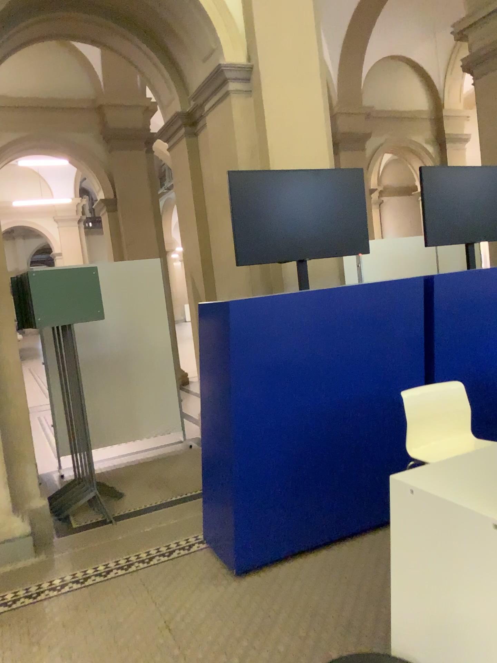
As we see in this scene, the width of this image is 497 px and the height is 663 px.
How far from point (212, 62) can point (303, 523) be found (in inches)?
134

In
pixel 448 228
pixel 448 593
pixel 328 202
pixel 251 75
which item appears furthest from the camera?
pixel 251 75

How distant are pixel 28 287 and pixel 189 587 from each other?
240cm

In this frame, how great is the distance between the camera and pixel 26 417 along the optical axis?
370 centimetres

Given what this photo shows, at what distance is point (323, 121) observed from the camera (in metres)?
4.45

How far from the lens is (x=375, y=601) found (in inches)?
101

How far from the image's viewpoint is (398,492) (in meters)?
1.67

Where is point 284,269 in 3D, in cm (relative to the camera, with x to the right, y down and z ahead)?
(26, -45, 412)

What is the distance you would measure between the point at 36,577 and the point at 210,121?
351cm

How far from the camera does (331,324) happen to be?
3.12 meters

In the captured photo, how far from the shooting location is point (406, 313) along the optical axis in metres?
3.35

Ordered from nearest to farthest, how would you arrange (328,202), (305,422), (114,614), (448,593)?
(448,593), (114,614), (305,422), (328,202)

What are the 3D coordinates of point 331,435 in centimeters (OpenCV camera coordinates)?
(46, 60, 313)

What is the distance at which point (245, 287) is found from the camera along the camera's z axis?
4.42m

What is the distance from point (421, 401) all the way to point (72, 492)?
9.50 ft

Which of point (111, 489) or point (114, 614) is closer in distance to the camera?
point (114, 614)

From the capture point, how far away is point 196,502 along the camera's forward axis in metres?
4.04

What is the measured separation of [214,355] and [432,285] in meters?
1.47

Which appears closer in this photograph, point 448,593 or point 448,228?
point 448,593

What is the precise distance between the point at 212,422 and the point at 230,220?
1167mm

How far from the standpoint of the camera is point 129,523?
12.4ft

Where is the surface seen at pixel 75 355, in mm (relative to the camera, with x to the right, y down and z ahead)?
(-1388, 201, 4383)

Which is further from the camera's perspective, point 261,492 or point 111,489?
point 111,489
